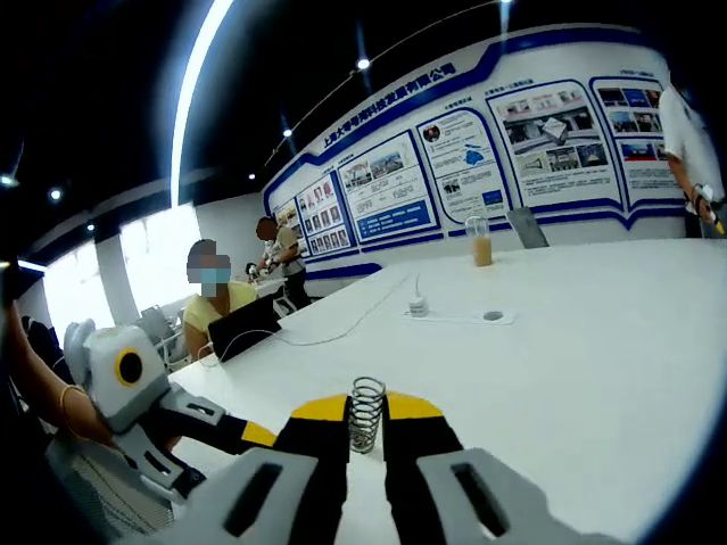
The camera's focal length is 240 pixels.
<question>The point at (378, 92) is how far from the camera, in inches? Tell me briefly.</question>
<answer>Along the camera's viewing axis, the point at (378, 92) is 83.4 in out.</answer>
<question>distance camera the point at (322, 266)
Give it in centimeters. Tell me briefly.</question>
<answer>From the lens, the point at (322, 266) is about 392.2 cm away.</answer>
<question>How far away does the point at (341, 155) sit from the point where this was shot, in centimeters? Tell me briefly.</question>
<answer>The point at (341, 155) appears at a camera distance of 280.9 cm.</answer>
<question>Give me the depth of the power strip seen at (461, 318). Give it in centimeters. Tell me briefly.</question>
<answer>The depth of the power strip seen at (461, 318) is 45.1 cm.</answer>
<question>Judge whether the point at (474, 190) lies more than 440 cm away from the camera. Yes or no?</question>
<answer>No</answer>
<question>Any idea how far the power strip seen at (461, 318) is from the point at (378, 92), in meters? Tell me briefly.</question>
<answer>Between the power strip seen at (461, 318) and the point at (378, 92), the distance is 2.687 m.</answer>
